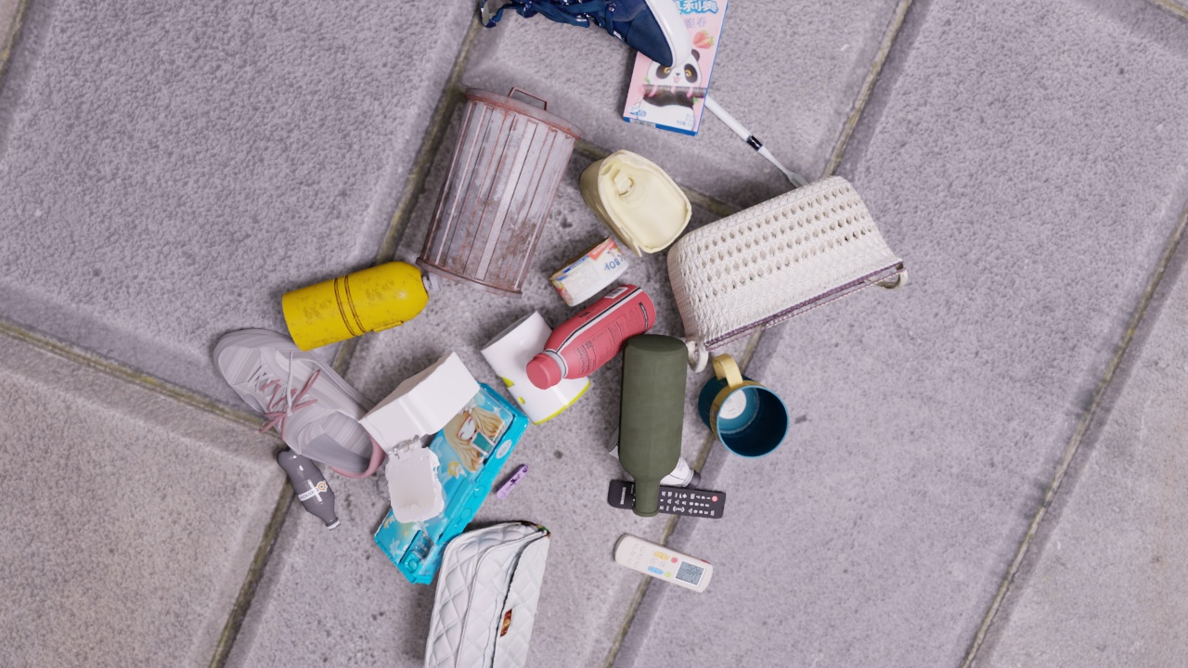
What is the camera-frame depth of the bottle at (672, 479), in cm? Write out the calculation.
Edges: (610, 443), (698, 483)
Real size across the line of sight ~ 11.6 cm
Apparent size = sqrt((698 - 610)**2 + (483 - 443)**2) = 97 px
Focal length ~ 850 px
Distance from the camera = focal length * real size / apparent size = 850 * 11.6 / 97 = 101.6 cm
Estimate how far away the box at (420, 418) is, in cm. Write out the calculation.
Edges: (422, 370), (420, 523)
Real size across the line of sight ~ 16.5 cm
Apparent size = sqrt((422 - 420)**2 + (523 - 370)**2) = 153 px
Distance from the camera = focal length * real size / apparent size = 850 * 16.5 / 153 = 91.7 cm
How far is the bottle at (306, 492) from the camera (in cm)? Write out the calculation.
Edges: (287, 449), (333, 528)
Real size across the line of sight ~ 10.6 cm
Apparent size = sqrt((333 - 287)**2 + (528 - 449)**2) = 91 px
Distance from the camera = focal length * real size / apparent size = 850 * 10.6 / 91 = 99.0 cm
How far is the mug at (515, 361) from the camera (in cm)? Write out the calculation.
Edges: (503, 329), (564, 410)
Real size across the line of sight ~ 11.6 cm
Apparent size = sqrt((564 - 503)**2 + (410 - 329)**2) = 101 px
Distance from the camera = focal length * real size / apparent size = 850 * 11.6 / 101 = 97.6 cm
